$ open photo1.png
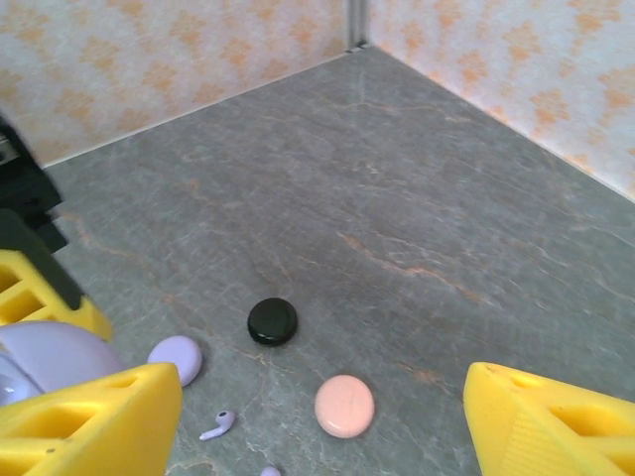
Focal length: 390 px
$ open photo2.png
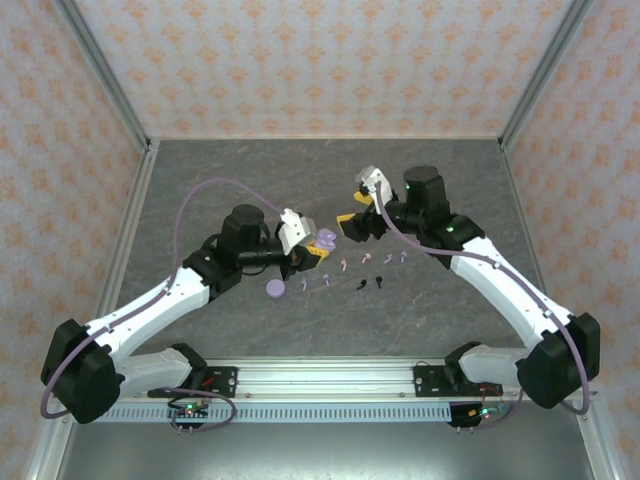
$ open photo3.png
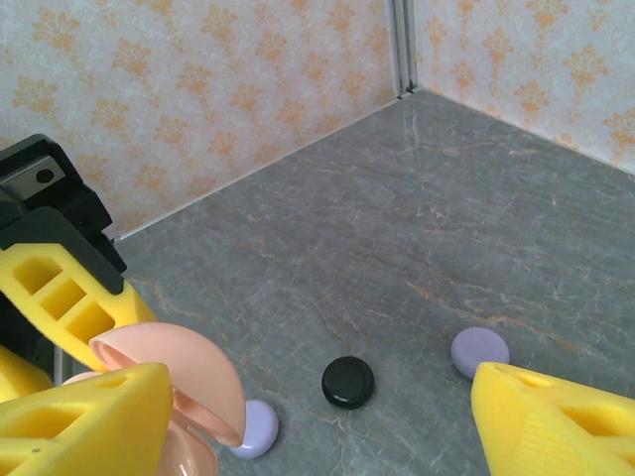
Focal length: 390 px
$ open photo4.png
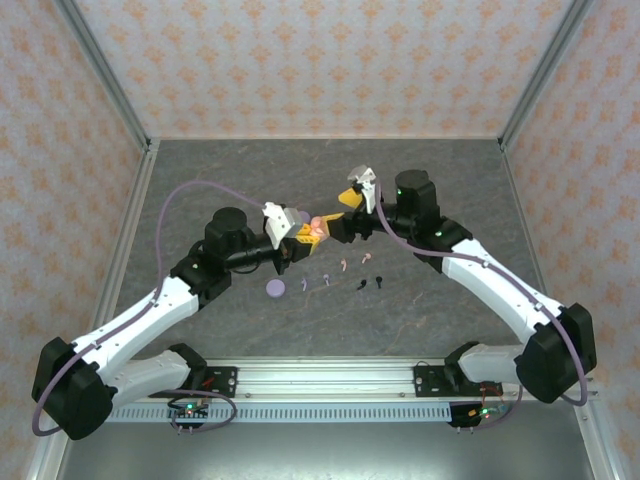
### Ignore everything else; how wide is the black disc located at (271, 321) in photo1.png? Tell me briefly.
4.8cm wide.

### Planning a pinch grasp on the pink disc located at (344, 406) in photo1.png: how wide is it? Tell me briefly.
Best guess: 4.9cm.

